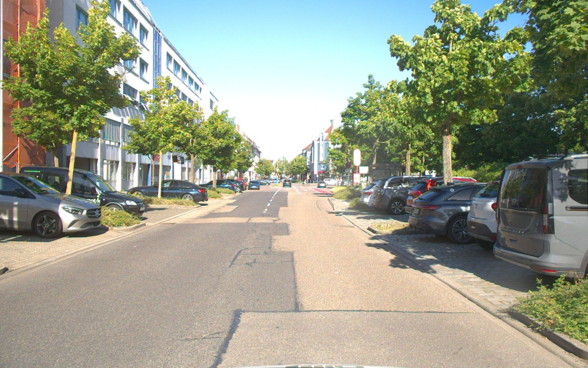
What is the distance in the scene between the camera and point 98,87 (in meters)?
15.8

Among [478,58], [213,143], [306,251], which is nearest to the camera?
[306,251]

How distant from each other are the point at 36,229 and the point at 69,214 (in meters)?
0.90

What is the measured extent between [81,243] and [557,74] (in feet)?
34.0

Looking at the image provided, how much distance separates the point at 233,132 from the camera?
48.2 meters

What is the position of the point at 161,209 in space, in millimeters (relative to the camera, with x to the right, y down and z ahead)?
(-6575, 1320, 23710)

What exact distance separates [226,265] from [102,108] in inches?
380

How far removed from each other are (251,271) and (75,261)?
368 centimetres

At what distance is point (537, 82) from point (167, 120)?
921 inches

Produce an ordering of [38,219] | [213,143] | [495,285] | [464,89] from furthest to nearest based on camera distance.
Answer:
1. [213,143]
2. [464,89]
3. [38,219]
4. [495,285]

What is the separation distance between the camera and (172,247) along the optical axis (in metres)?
10.9

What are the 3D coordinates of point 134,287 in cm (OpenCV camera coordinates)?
(-229, 142, 690)

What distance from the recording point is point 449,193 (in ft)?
40.3

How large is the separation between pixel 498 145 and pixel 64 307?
141ft

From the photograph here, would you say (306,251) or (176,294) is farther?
(306,251)

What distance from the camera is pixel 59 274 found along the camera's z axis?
26.6 ft

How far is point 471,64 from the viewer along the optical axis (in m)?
14.4

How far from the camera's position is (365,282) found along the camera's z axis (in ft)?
24.6

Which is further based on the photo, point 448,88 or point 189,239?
point 448,88

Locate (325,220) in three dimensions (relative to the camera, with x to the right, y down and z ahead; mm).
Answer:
(977, 1416, 18391)

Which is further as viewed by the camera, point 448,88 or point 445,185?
point 448,88

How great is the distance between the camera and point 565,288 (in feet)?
18.2

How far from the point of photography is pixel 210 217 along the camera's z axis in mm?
19059
